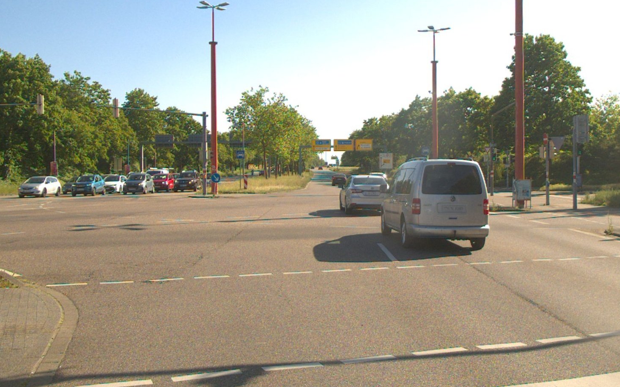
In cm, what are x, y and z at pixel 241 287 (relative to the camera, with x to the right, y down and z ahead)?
(-95, 125, 962)

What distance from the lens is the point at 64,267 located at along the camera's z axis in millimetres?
11515

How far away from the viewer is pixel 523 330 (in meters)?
7.04

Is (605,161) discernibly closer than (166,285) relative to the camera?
No

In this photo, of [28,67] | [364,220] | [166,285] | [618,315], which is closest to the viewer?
[618,315]

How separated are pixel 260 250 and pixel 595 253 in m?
6.74

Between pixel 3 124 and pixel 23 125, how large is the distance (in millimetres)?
3089

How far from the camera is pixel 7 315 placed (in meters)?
7.74

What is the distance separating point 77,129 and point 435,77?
4245cm

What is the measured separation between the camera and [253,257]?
1280 centimetres

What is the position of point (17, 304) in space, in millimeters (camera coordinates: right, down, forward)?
(-3531, 1282, 8370)

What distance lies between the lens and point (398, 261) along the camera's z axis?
12.3 metres

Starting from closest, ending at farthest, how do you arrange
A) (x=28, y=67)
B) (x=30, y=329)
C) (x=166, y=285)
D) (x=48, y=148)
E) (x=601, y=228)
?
(x=30, y=329), (x=166, y=285), (x=601, y=228), (x=28, y=67), (x=48, y=148)

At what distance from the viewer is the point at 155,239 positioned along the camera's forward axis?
16.2m

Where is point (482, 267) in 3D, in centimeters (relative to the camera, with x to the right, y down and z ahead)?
(292, 120, 1162)

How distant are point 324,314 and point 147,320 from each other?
6.46ft

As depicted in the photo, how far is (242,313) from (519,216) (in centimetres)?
1888

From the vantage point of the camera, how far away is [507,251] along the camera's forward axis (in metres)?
14.0

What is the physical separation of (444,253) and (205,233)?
6682 mm

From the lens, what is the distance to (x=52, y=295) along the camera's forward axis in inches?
352

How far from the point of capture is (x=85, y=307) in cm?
821

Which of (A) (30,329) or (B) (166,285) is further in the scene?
(B) (166,285)
